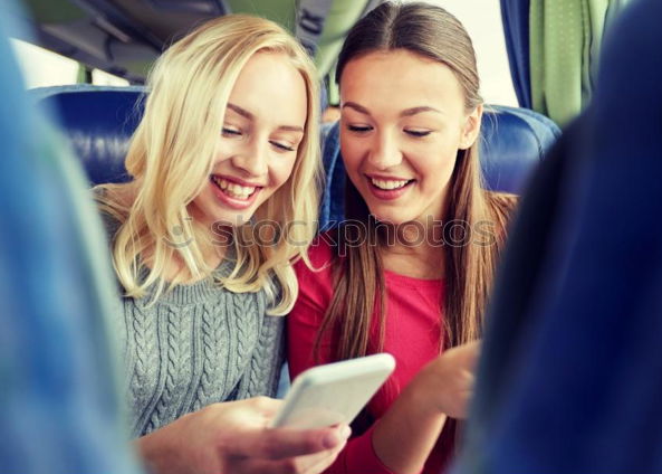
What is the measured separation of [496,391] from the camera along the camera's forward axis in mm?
235

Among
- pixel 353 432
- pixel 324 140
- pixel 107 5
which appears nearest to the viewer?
pixel 353 432

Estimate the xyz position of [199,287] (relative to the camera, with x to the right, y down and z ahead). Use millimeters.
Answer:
(-186, 72, 932)

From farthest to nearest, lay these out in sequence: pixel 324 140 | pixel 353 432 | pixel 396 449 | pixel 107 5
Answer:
1. pixel 107 5
2. pixel 324 140
3. pixel 353 432
4. pixel 396 449

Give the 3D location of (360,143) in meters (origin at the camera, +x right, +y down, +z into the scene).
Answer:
(0.04, -0.14, 0.99)

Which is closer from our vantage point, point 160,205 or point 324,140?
point 160,205

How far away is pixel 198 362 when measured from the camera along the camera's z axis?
2.97ft

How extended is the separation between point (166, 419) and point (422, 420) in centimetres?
36

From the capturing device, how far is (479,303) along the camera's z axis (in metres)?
0.97

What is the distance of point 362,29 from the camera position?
99 centimetres

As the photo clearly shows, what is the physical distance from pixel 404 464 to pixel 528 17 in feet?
3.76

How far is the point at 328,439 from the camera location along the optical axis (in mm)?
546

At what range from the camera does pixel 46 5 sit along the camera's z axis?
486cm

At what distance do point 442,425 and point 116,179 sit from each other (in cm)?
91

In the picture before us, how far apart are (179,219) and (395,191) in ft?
1.05

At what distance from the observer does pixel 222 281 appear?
36.9 inches

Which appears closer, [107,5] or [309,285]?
[309,285]

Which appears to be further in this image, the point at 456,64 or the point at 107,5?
the point at 107,5

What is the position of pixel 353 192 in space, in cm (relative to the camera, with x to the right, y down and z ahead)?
(4, -7, 108)

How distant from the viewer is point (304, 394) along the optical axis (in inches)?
20.2

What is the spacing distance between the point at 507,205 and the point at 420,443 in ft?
1.48

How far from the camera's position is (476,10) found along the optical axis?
7.76 feet

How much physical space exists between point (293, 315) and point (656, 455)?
0.82m
